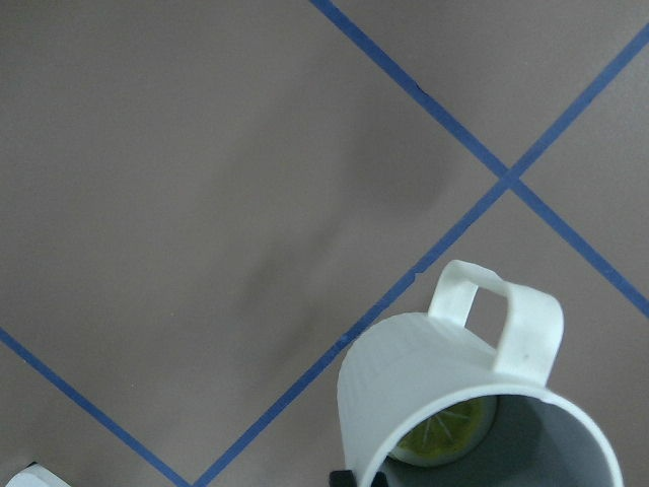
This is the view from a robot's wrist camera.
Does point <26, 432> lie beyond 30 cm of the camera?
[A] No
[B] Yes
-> B
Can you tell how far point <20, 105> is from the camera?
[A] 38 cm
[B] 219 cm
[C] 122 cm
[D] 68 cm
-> A
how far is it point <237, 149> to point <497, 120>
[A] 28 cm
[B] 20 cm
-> B
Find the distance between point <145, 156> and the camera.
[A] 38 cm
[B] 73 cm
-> A
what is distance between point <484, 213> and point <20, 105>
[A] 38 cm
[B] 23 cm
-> A
